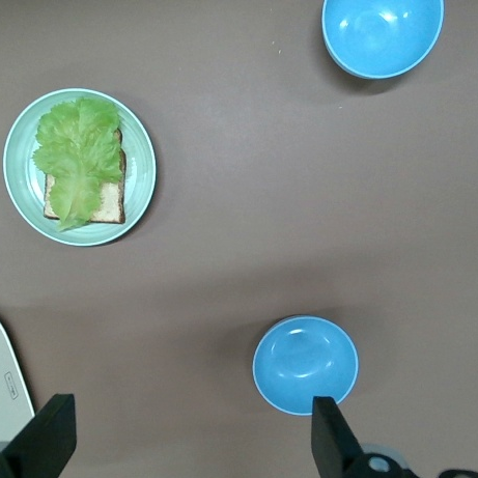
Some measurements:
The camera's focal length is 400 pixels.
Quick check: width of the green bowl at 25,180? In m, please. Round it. Something like 0.20 meters.
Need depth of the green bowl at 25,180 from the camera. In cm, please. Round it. Close to 53 centimeters.
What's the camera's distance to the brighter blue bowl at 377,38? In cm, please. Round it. Roughly 50 centimeters.
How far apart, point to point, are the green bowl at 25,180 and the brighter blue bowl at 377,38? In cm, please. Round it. 48 centimeters
